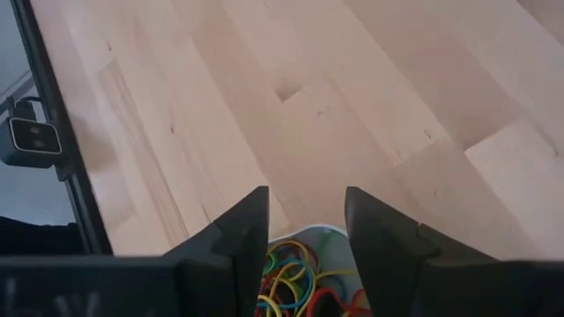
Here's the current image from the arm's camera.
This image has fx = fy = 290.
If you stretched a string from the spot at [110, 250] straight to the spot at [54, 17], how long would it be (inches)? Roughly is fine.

Somewhere around 13 inches.

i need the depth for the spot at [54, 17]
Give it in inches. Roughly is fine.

The depth is 15 inches.

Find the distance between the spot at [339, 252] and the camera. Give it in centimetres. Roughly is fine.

The camera is 22 centimetres from the spot at [339, 252].

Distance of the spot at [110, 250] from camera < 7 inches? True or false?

false

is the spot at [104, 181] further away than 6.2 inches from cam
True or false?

true

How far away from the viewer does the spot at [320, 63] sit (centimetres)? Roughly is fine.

25 centimetres.

